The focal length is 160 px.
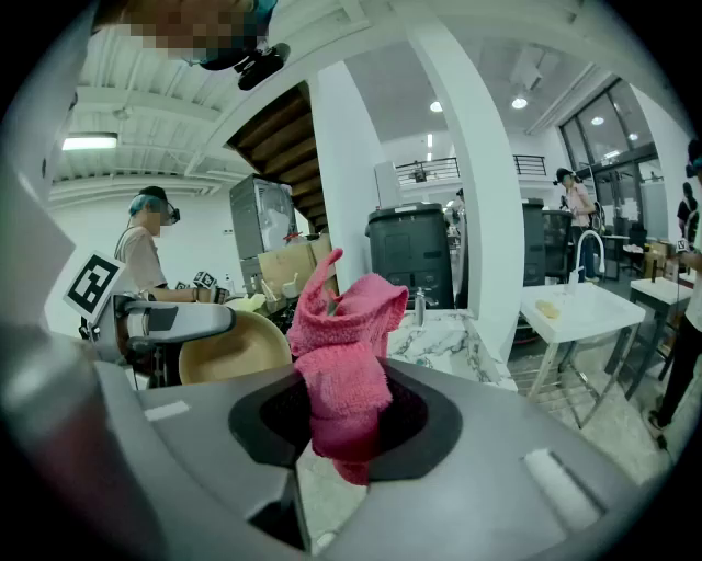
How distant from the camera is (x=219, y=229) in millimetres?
2567

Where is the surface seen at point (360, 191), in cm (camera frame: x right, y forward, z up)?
(10.6, 157.4, 88.9)

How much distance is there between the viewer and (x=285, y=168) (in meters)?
1.950

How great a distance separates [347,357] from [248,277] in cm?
197.4

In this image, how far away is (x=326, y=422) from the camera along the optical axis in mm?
68

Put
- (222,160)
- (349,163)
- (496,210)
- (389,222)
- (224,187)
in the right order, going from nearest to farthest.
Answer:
1. (496,210)
2. (389,222)
3. (349,163)
4. (222,160)
5. (224,187)

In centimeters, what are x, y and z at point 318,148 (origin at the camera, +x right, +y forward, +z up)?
(-24.4, 108.5, 101.2)

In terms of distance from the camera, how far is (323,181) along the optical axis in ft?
3.658

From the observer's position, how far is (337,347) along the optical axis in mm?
86

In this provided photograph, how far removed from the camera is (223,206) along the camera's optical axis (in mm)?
2613

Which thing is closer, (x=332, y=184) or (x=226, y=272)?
(x=332, y=184)

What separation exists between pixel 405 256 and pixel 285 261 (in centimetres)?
82.5

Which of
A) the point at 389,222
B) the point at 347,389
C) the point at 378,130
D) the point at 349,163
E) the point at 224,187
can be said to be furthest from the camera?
the point at 378,130

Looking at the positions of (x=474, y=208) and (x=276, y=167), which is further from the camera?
(x=276, y=167)

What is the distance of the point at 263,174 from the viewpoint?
1.964 m

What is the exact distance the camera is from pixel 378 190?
220.2cm

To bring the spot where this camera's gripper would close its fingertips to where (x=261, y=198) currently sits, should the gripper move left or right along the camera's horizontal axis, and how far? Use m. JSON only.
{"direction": "left", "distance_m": 0.927}

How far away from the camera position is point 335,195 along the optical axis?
110.0cm

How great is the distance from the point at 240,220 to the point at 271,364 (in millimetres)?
1974

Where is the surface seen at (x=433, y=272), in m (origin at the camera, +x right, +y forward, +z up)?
(0.566, 1.044, 0.038)

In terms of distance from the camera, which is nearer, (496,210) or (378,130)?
(496,210)

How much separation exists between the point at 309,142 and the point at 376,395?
2320 mm

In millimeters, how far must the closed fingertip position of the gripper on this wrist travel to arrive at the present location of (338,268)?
1075

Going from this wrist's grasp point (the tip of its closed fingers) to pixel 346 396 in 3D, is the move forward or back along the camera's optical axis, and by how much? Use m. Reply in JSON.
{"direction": "back", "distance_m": 0.038}

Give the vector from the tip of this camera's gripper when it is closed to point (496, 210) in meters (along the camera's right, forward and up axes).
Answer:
(0.659, 0.457, 0.352)

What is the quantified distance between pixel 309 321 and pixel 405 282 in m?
1.096

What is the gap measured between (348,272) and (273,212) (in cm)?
115.6
